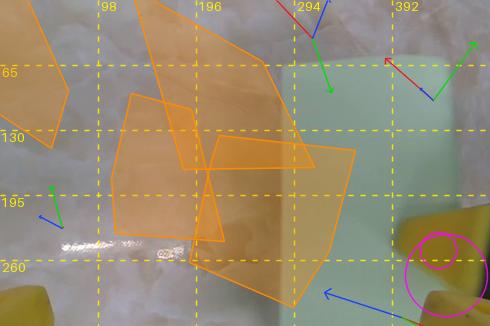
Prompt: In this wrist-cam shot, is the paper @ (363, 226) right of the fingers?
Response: yes

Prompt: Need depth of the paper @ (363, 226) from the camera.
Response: 15.9cm

